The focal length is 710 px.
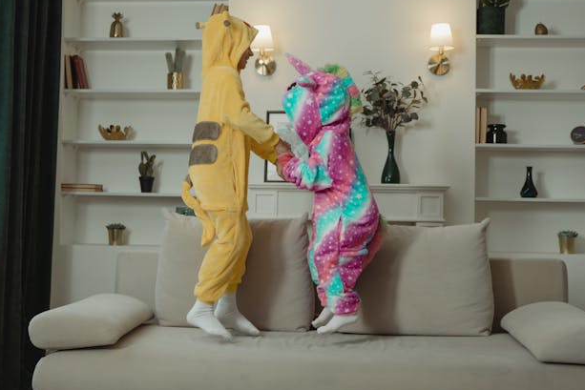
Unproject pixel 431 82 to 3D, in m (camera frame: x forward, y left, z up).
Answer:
(4.64, -0.91, 0.74)

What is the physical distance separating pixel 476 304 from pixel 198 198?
1196mm

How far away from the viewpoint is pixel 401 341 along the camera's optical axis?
266 centimetres

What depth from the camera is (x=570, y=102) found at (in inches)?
189

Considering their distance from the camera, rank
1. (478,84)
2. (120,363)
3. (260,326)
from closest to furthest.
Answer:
(120,363) → (260,326) → (478,84)

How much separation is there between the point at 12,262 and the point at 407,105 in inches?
103

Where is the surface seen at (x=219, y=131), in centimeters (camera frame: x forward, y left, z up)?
(276, 29, 25)

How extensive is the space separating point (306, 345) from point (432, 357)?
454 millimetres

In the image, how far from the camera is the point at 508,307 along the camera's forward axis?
2.98 m

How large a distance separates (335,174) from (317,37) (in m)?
2.17

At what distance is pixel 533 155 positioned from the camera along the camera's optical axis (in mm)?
4827

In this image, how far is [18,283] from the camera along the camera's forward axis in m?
3.60

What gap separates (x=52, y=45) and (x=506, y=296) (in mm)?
3131

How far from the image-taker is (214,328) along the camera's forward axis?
2.60m

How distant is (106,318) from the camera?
2522 millimetres

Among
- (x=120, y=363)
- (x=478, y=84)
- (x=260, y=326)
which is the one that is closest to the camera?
(x=120, y=363)

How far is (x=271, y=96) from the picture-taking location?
470cm

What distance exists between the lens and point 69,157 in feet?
16.0

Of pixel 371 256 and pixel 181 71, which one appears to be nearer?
pixel 371 256

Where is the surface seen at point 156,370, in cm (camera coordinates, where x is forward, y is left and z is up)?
(241, 47, -60)

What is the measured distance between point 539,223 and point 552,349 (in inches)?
103

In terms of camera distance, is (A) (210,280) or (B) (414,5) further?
(B) (414,5)

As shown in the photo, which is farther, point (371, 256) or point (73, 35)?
point (73, 35)
